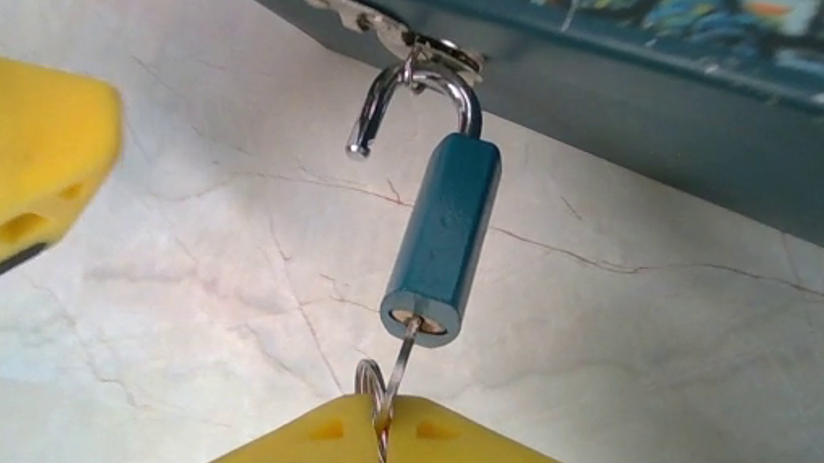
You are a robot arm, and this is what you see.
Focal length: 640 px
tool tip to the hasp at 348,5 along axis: 3.2 centimeters
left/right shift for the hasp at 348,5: 0.5 centimeters to the left
